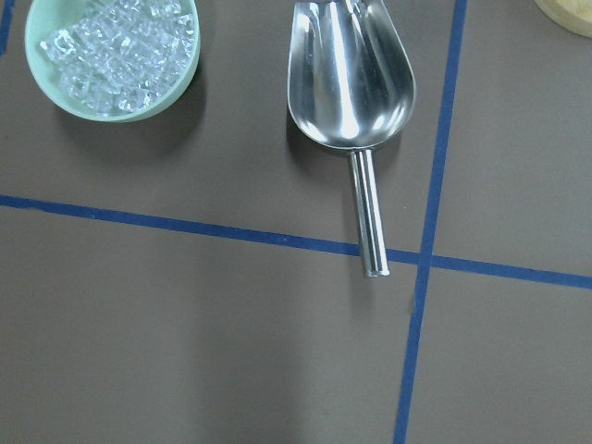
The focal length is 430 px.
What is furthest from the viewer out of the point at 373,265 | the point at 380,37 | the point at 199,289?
the point at 199,289

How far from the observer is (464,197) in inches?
14.06

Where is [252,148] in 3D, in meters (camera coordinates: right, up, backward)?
(-0.038, 0.062, -0.369)

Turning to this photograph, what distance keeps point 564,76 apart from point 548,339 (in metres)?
0.219

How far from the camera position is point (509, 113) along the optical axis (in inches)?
14.08

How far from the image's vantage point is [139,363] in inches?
14.47

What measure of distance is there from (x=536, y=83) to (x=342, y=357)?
28.1cm

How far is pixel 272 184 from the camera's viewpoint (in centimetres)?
36.7

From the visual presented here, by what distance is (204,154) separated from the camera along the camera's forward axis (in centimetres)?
37.1

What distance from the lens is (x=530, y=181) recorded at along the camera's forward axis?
35.5cm

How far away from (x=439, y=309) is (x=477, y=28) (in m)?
0.239

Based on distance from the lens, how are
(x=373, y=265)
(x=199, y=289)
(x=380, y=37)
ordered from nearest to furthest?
(x=373, y=265)
(x=380, y=37)
(x=199, y=289)

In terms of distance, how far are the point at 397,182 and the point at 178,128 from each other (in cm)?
19.5

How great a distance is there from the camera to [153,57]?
1.128 ft

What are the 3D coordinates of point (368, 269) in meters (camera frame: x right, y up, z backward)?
(0.051, -0.035, -0.306)

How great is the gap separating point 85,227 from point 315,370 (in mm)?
235

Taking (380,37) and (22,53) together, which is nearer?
(380,37)

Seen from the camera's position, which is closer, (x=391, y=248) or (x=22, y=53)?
(x=391, y=248)

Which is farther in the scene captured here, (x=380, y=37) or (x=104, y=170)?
(x=104, y=170)

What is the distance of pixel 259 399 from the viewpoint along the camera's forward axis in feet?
1.184

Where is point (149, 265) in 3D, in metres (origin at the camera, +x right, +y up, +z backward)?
(-0.128, -0.038, -0.370)

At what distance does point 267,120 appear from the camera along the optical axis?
36.9cm

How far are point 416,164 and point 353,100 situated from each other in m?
0.076
